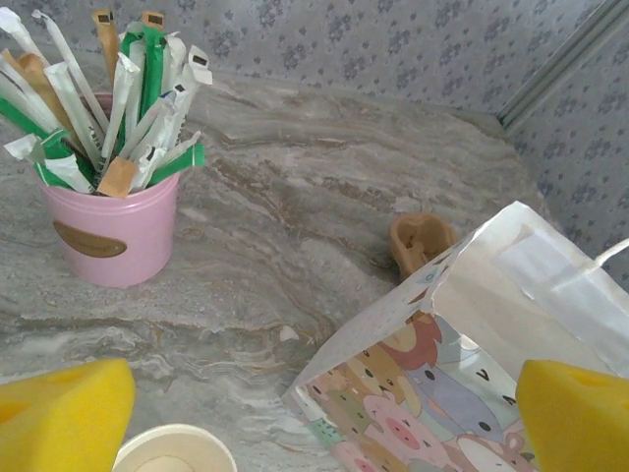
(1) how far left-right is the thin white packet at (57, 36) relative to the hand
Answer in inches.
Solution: 7.3 in to the left.
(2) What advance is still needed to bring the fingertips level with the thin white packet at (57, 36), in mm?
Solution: 226 mm.
